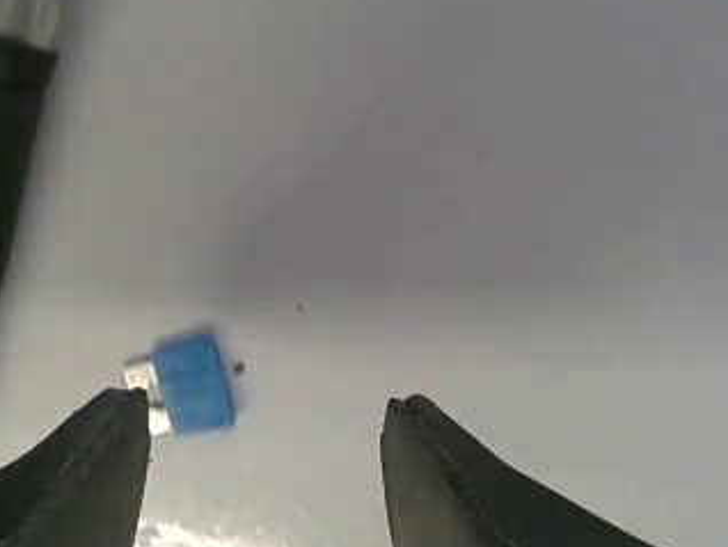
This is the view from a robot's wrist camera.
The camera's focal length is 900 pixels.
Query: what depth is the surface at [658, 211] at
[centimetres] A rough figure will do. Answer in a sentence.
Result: Its depth is about 18 cm.
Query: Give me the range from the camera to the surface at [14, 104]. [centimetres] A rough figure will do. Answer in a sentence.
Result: I'd say 14 cm.
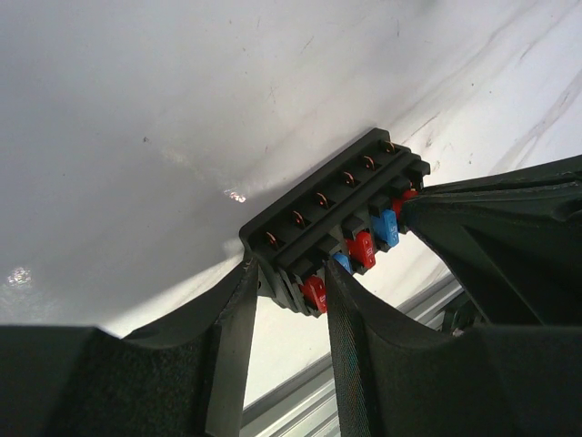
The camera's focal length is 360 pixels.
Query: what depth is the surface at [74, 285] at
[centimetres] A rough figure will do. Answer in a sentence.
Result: Its depth is about 12 cm.
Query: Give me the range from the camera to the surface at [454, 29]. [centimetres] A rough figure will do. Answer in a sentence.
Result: I'd say 20 cm.
